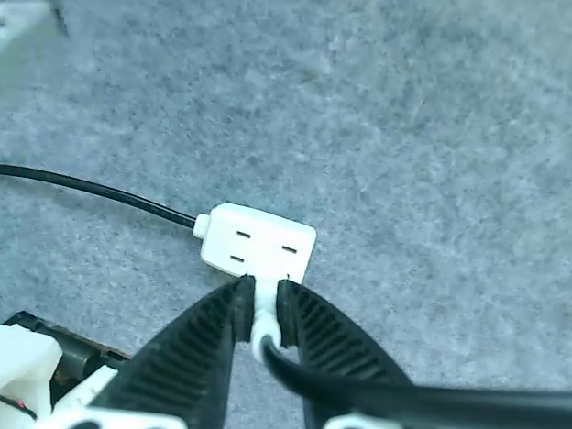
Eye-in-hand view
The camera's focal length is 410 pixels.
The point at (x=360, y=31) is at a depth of 18.4 centimeters.
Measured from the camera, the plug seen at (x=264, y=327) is 11.4 centimeters away.
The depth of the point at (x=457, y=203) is 18.6 centimeters.
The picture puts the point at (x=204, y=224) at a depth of 19.9 centimeters.
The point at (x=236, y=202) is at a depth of 20.6 centimeters.
